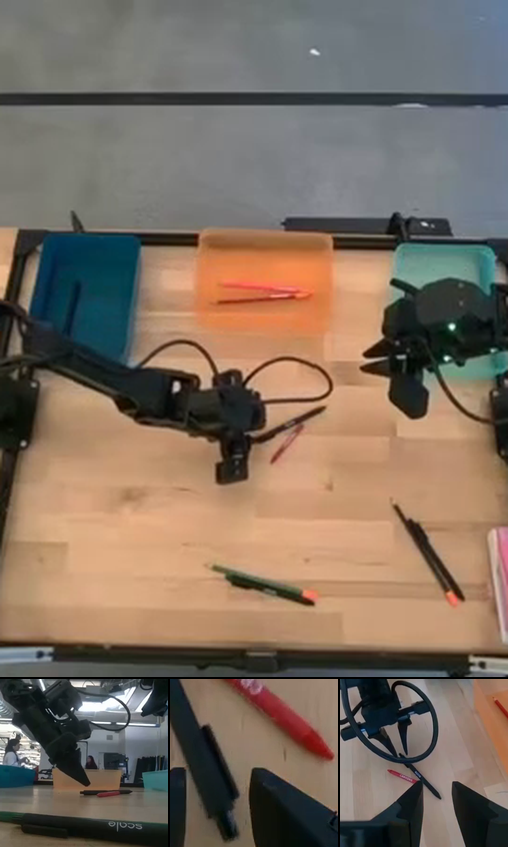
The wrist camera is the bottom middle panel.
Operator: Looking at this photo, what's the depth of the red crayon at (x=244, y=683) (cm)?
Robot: The red crayon at (x=244, y=683) sits about 14 centimeters away.
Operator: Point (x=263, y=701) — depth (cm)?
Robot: Approximately 14 centimeters.
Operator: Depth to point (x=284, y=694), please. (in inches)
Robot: About 6 inches.
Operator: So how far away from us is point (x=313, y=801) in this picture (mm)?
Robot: Maybe 85 millimeters.
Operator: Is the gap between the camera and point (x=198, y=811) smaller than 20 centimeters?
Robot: Yes.
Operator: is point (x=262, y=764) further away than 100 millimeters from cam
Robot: Yes.
